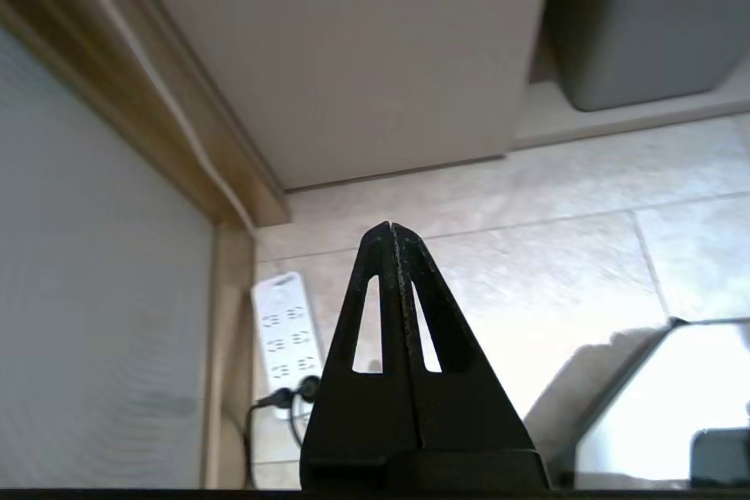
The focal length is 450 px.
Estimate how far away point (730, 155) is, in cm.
71.4
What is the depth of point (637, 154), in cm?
74.5
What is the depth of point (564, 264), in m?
0.708
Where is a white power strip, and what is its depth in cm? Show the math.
Position in the image: (285, 323)
Edges: (274, 277), (297, 386)
Size in pixels = √((297 − 274)² + (386 − 277)²) = 111 px
Actual size ≈ 18.1 cm
Depth = focal length × actual size / size in pixels = 450 × 18.1 / 111 = 73.4 cm
